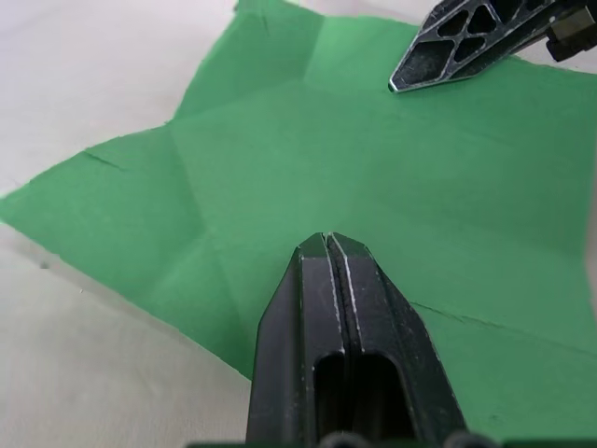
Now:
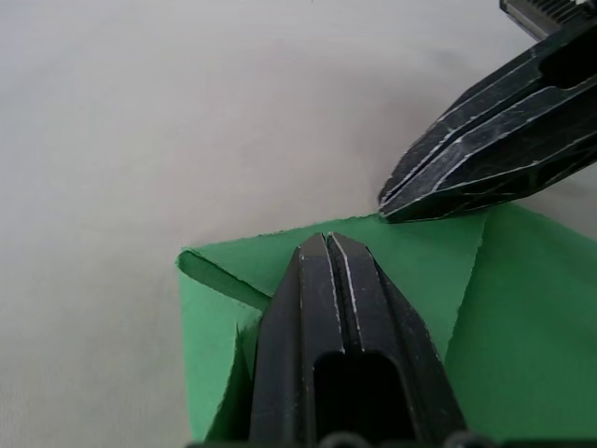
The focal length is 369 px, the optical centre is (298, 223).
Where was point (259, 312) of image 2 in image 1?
[213, 117]
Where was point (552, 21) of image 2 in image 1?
out of view
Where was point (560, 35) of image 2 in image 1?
out of view
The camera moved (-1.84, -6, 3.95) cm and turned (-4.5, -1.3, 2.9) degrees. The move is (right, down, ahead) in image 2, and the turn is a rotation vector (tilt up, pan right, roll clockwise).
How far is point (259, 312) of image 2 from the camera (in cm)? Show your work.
Match in image 1: (213, 117)
Lens distortion: small
Without the rotation = (213, 117) rotated by (4.5, 1.3, -2.9) degrees = (214, 90)
Shift in y = 90 - 312 = -222 px
Pixels from centre = 90 - 223 = -133 px
Depth = (focal length · move down - pixels from centre · move ahead) / shift = (369 · (-6) - (-133) · 3.95) / (-222) = (-2214 - (-525.35)) / (-222) = -1688.65 / (-222) = 7.6 cm
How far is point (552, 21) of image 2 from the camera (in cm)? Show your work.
Match in image 1: out of view, so can't triangulate
Estimated depth ≈ 11.7 cm
